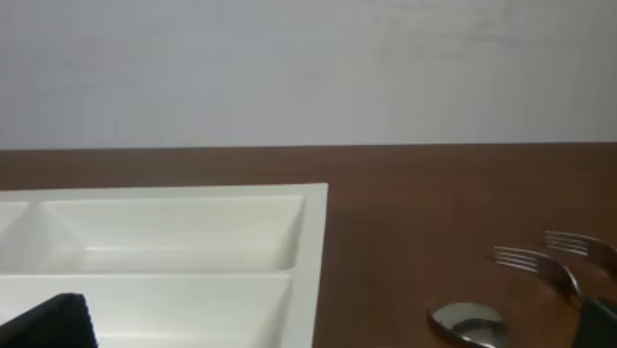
Question: What distance is point column 465, row 314 from the camera at, in centimetres? Reply in plain English.
Answer: Point column 465, row 314 lies at roughly 36.5 cm from the camera.

Question: I'd like the distance from the camera to point column 542, row 74. I need it in centimetres. Reply in plain English.
Answer: The distance between the lens and point column 542, row 74 is 56.9 cm.

Question: how far is it point column 465, row 314 to point column 538, row 331
I need it in centimetres. Reply in plain English.
Answer: The estimated distance from point column 538, row 331 to point column 465, row 314 is 4.9 cm.

